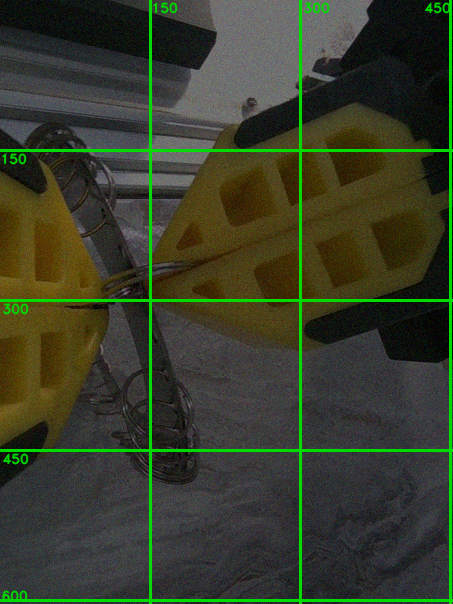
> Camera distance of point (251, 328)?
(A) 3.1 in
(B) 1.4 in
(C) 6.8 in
A
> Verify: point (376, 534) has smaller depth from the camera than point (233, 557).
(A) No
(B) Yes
A
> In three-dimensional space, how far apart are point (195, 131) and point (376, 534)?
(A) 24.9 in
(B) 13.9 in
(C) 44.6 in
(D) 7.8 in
B
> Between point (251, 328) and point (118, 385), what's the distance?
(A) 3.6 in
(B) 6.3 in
B
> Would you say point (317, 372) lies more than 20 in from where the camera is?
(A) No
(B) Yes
A
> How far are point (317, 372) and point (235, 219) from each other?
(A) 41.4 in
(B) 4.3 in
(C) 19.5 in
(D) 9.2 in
D
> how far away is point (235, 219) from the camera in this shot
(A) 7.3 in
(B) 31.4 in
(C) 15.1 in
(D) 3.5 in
D
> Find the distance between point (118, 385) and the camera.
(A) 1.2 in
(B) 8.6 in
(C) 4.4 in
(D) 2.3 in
B
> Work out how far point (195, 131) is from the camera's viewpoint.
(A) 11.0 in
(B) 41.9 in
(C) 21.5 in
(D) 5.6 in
A
